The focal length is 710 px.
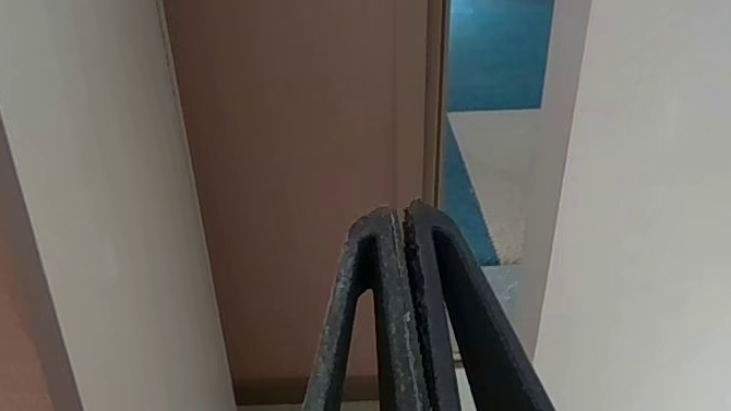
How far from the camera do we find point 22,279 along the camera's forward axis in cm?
37.4

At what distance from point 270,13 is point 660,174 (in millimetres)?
455

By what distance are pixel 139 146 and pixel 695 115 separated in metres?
0.455

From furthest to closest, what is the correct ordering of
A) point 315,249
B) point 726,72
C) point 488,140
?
1. point 488,140
2. point 315,249
3. point 726,72

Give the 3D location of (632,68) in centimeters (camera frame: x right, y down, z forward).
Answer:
(19.8, -10.2, 54.7)

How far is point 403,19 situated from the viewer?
0.817 m

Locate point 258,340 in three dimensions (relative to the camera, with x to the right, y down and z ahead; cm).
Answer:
(-16.5, 20.6, 105.5)

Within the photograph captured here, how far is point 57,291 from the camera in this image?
0.391m

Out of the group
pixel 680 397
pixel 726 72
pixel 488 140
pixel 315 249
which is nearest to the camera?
pixel 726 72

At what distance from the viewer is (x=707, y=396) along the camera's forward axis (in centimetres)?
80.1

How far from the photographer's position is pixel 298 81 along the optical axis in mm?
859

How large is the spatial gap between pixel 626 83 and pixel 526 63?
184.0 centimetres

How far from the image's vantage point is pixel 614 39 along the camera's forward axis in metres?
0.530

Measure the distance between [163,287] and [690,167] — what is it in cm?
46.7

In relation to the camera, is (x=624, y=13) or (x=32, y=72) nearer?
(x=32, y=72)

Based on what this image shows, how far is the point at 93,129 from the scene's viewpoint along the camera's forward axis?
475 mm

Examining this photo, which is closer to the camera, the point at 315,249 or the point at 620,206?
the point at 620,206

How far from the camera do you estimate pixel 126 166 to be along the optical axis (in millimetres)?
540

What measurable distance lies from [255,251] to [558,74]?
0.534 meters

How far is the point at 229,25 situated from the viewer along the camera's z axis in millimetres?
817

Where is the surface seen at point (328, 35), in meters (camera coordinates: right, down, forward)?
(-0.044, -0.195, 0.838)

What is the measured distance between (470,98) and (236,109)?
1383 mm
